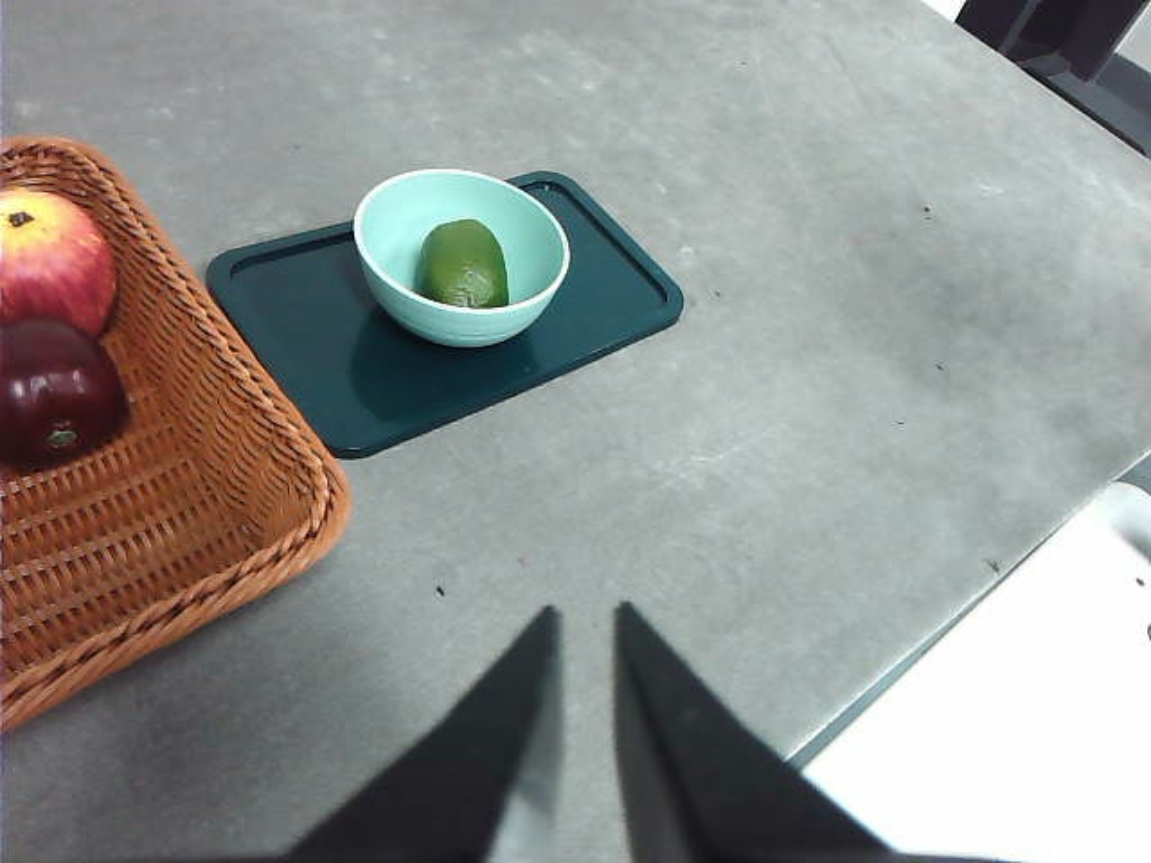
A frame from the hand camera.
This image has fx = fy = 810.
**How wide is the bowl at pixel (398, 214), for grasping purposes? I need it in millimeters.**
115

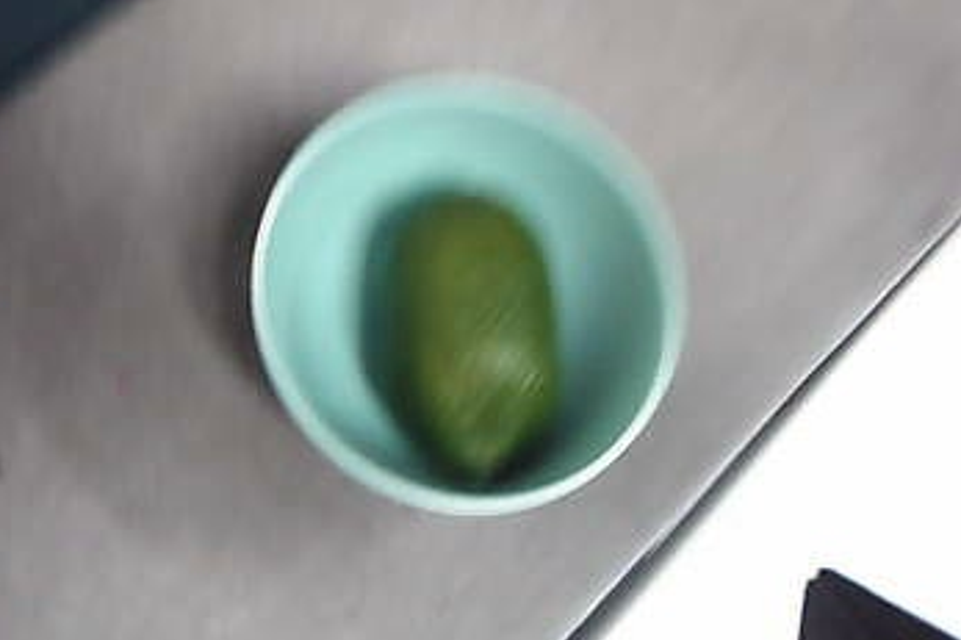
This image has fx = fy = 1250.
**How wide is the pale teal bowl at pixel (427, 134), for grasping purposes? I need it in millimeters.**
120

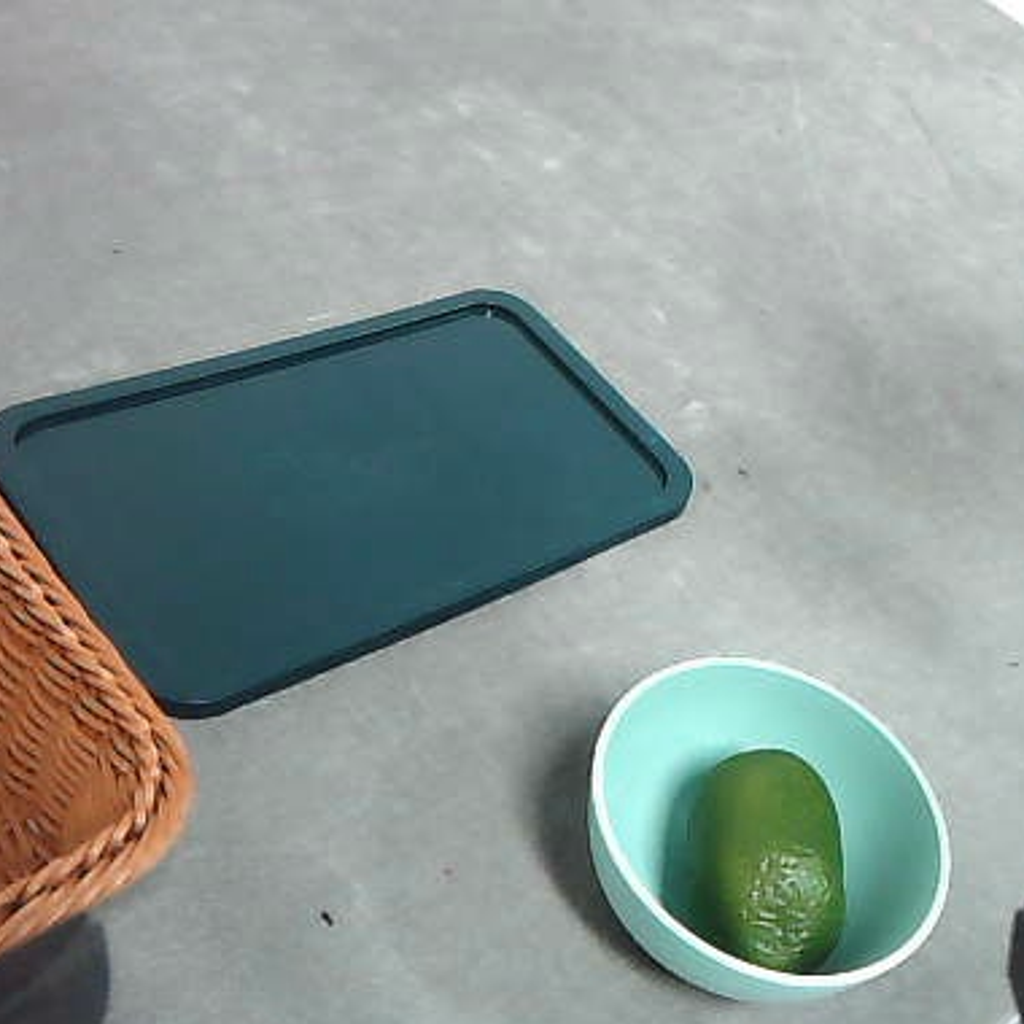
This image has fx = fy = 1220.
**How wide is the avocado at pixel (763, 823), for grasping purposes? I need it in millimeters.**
47

